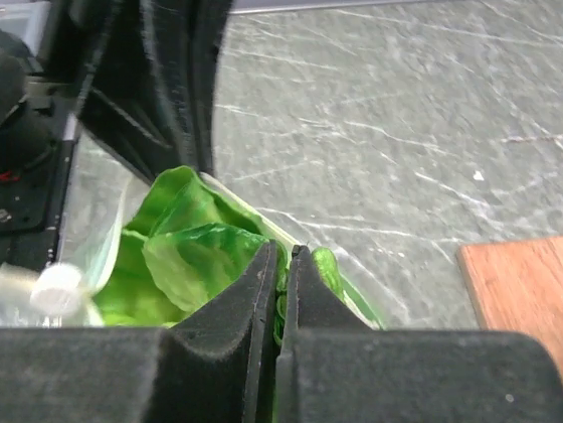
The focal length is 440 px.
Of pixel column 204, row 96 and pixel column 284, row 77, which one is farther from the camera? Pixel column 284, row 77.
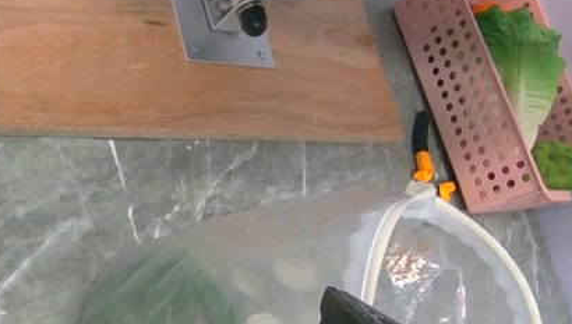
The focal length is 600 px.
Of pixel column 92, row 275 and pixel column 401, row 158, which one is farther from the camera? Pixel column 401, row 158.
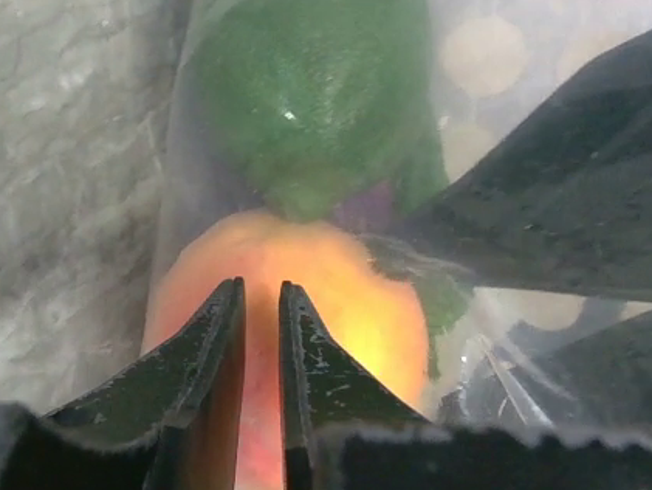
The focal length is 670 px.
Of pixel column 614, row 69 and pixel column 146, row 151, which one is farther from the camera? Pixel column 146, row 151.
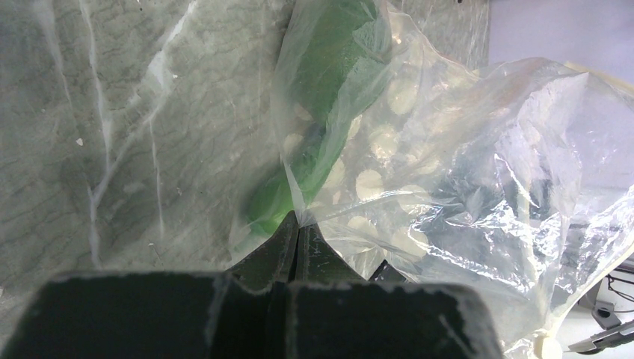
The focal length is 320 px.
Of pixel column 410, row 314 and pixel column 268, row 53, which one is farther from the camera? Pixel column 268, row 53.
